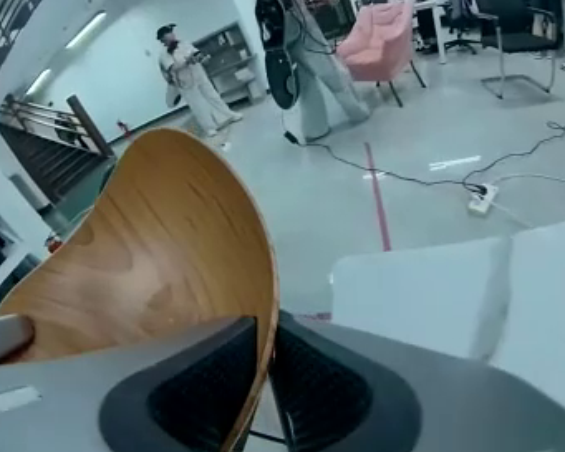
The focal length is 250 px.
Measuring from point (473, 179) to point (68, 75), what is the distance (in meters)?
6.77

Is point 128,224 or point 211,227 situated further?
point 128,224

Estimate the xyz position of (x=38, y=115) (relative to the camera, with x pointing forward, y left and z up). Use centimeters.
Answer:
(333.0, 475.7, 202.5)

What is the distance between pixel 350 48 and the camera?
6.333 ft

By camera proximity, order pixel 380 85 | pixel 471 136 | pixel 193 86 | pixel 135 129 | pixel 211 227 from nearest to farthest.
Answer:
pixel 211 227 → pixel 471 136 → pixel 380 85 → pixel 193 86 → pixel 135 129

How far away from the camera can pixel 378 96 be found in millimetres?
2169

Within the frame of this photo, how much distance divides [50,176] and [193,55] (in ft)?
9.76

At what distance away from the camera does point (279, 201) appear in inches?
61.38

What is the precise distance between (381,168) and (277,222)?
69.9cm

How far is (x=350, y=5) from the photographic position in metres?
4.21

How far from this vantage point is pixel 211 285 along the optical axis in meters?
0.18

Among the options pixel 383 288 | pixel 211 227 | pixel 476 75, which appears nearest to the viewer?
pixel 211 227

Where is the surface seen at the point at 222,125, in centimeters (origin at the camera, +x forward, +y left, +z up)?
(316.1, 80.9, 136.6)

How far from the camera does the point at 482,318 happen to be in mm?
352

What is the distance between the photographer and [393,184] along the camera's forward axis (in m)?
1.29

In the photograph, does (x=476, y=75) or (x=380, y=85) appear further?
(x=380, y=85)

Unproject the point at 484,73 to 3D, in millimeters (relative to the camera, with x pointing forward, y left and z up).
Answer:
(1808, -2010, 1410)

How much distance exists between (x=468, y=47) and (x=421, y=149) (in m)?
2.67

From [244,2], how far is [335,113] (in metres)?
2.93

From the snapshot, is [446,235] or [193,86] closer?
[446,235]

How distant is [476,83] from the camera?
1.73m

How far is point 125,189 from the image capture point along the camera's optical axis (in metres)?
0.20

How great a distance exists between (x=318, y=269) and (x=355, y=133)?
122.1cm
